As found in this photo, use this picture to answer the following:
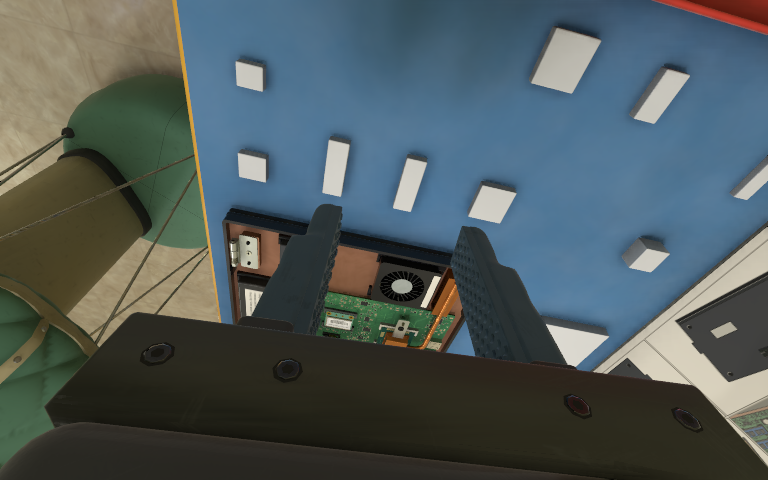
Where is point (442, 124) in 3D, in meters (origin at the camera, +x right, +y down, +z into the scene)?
(0.042, -0.084, 0.253)

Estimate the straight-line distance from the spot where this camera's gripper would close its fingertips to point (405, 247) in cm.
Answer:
17.2

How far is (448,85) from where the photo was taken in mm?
236

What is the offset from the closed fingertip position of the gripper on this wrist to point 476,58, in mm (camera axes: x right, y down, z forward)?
(53, -115, 71)

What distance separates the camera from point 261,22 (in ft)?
0.72

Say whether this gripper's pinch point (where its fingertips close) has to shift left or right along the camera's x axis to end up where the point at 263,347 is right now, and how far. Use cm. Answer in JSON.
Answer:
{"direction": "left", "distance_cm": 2.7}

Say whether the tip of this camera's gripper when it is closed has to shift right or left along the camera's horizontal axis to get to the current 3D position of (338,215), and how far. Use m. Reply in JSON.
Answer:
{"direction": "left", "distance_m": 0.024}

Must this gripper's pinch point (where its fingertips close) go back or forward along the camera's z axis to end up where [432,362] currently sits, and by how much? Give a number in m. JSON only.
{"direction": "back", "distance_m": 0.089}

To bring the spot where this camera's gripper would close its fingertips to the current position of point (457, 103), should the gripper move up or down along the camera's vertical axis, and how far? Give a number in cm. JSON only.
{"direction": "up", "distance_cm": 9.3}

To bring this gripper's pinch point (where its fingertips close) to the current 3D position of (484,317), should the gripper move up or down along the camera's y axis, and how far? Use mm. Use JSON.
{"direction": "down", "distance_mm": 26}

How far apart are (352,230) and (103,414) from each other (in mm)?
277

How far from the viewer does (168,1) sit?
2.953 feet

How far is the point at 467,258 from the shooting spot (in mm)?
133

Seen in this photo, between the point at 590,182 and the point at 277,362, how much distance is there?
0.29m

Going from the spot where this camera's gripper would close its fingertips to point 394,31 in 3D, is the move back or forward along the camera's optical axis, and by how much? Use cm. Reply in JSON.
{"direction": "forward", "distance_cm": 6.5}

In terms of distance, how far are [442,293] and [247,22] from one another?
0.855 feet

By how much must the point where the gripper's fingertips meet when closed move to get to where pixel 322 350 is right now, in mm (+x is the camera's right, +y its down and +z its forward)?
(-17, 22, -90)

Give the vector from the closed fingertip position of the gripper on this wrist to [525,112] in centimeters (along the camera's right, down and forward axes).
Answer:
(9.3, -8.7, 9.1)

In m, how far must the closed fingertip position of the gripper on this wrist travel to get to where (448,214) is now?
0.16

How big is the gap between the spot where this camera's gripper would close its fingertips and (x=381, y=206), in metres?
0.15
